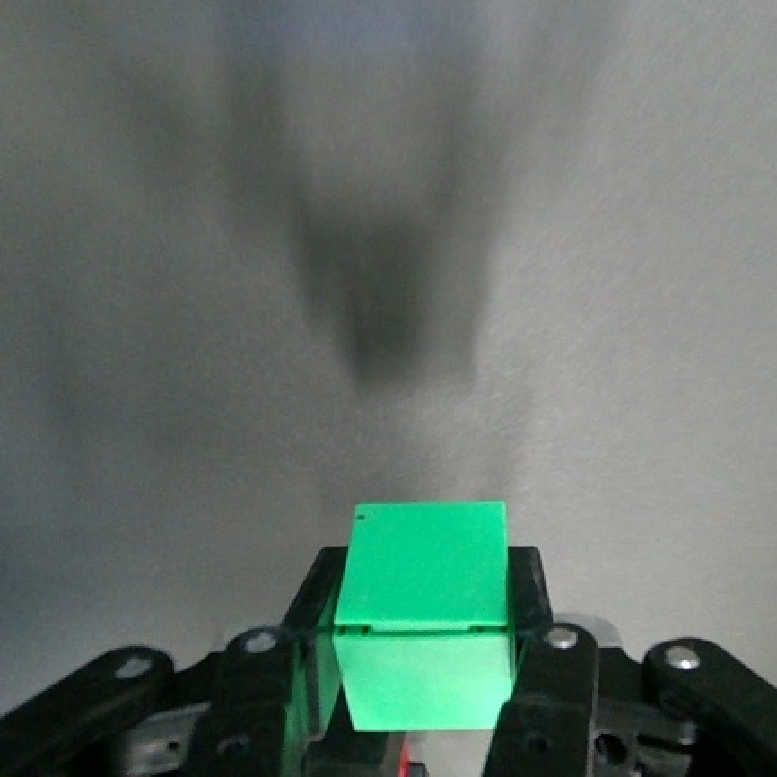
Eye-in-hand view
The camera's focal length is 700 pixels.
Before the grasp: does the green cube fit within a 20 mm grip aperture?
no
Report the depth value at the green cube. [millimetres] Just the number.
131
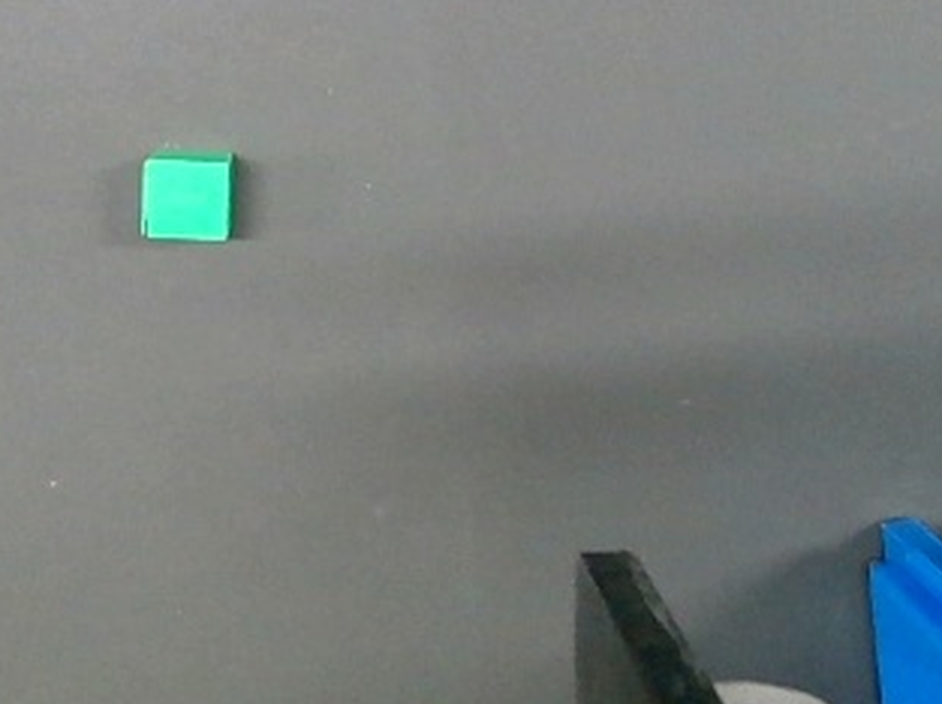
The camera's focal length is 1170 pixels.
Report the depth value at the green cube. [millimetres] Just the number.
532
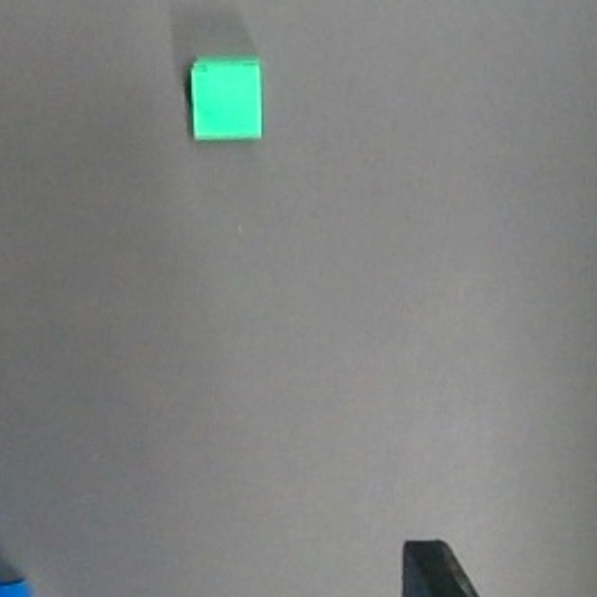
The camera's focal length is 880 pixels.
Report the depth value at the green cube. [millimetres] Just the number.
467
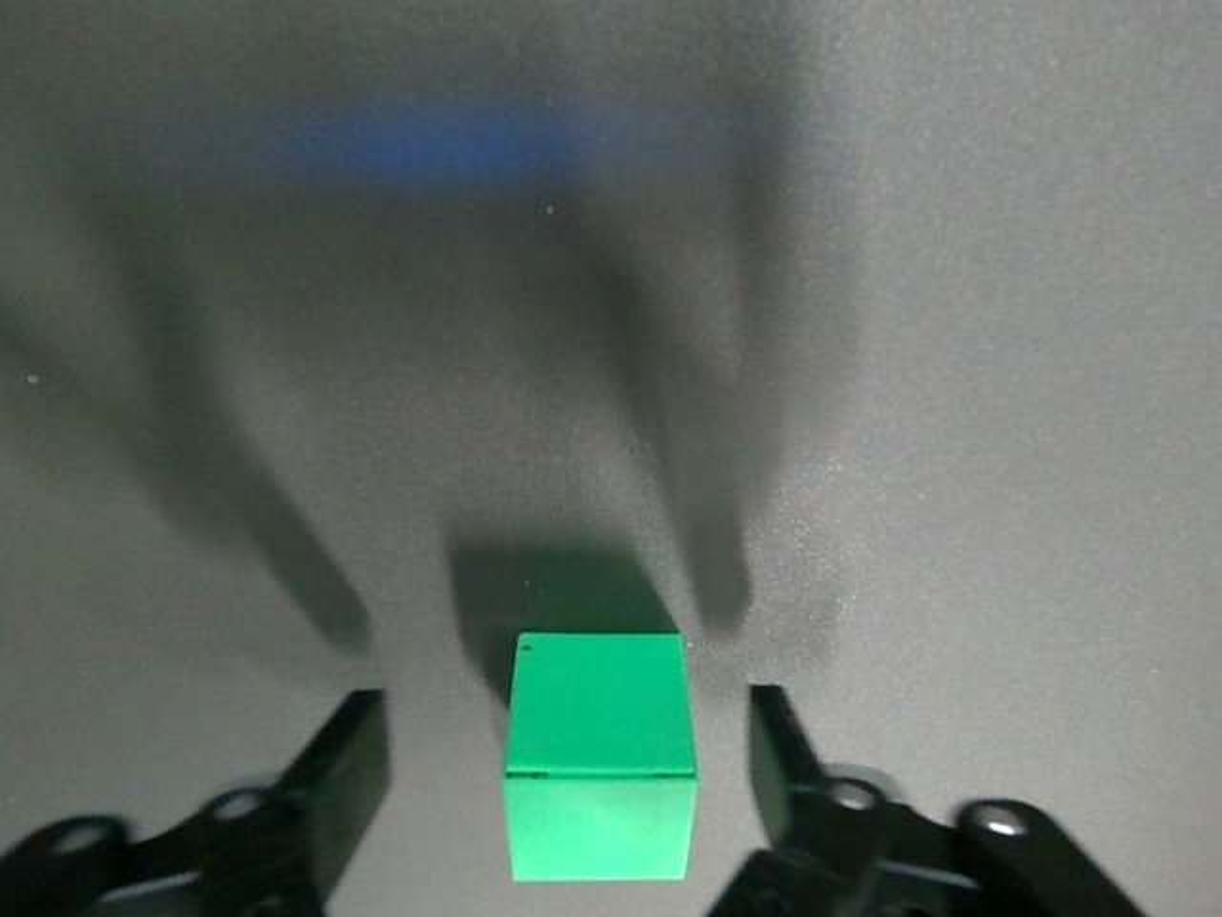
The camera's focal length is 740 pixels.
Report the depth value at the green cube. [millimetres] Just the number.
130
